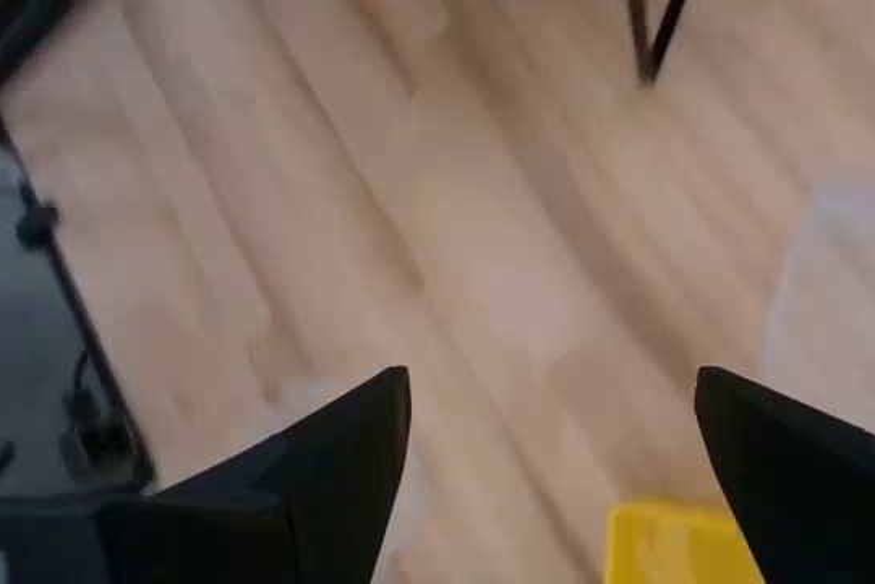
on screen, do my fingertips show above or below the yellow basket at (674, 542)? above
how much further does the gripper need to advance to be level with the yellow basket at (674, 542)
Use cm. 17.6
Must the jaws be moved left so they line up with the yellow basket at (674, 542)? no
